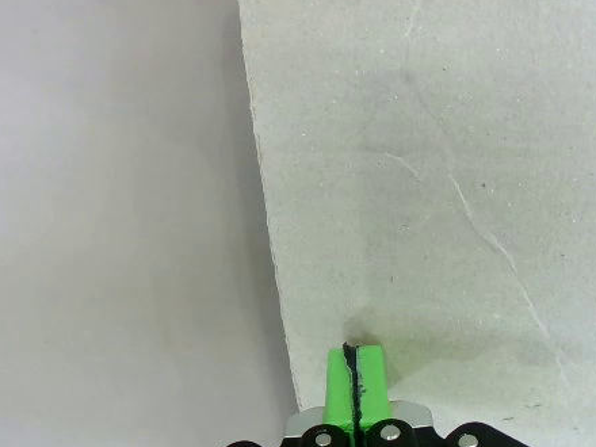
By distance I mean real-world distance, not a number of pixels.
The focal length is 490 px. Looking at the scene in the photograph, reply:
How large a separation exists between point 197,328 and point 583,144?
0.622ft

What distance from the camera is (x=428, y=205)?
12.8cm

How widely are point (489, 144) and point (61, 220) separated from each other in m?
0.195

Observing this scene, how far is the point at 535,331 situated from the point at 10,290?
25.7 centimetres

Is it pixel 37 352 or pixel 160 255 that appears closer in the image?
pixel 160 255

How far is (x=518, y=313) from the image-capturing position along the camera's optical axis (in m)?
0.130

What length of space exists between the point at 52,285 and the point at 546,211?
231 mm

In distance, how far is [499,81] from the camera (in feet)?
0.363

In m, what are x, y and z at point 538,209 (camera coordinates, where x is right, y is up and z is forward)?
(0.064, 0.004, 0.119)

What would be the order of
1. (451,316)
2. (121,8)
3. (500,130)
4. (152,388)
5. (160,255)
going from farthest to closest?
(152,388) > (160,255) > (121,8) > (451,316) > (500,130)

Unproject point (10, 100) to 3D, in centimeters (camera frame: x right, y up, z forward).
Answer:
(-13.7, 5.9, 20.0)

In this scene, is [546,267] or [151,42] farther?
[151,42]

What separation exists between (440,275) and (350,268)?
0.026m

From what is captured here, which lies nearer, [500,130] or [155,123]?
[500,130]

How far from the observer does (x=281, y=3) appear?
0.383ft

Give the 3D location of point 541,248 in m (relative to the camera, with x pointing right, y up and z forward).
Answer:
(0.066, -0.007, 0.123)

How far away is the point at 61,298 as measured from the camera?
238mm

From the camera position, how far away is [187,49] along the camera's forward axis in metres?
0.186

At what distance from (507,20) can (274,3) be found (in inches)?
2.30

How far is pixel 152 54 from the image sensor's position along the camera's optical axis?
18.8 cm

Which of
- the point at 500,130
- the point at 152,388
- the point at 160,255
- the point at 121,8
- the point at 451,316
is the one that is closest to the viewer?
the point at 500,130

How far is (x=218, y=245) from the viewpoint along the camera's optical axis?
0.217 meters

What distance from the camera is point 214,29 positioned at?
0.597ft
